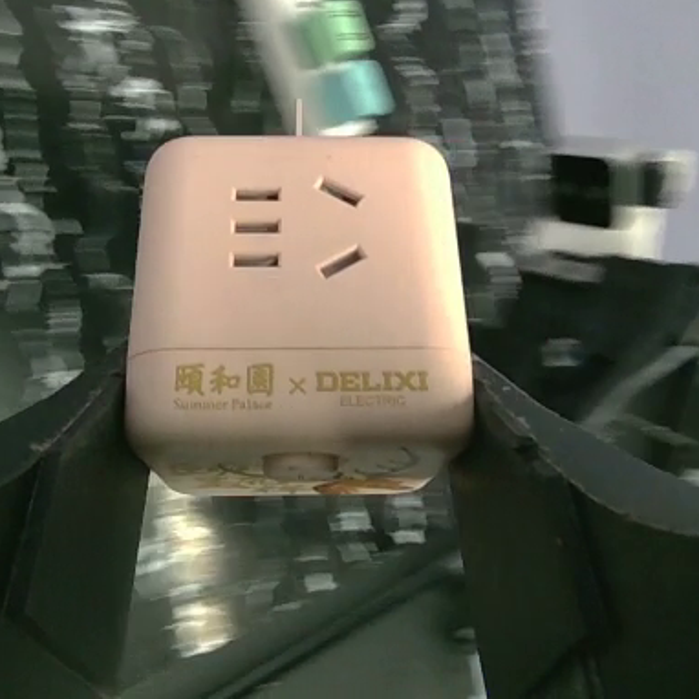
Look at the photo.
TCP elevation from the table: 31.8 cm
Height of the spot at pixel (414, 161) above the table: 35.4 cm
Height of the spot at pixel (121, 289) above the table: 0.0 cm
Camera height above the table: 43.4 cm
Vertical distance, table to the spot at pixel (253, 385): 34.5 cm
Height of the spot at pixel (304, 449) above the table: 34.7 cm
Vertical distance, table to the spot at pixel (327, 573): 0.0 cm
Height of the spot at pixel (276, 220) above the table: 34.1 cm
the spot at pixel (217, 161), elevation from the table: 33.2 cm
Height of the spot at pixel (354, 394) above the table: 35.5 cm
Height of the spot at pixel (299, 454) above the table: 34.5 cm
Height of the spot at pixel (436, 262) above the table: 35.9 cm
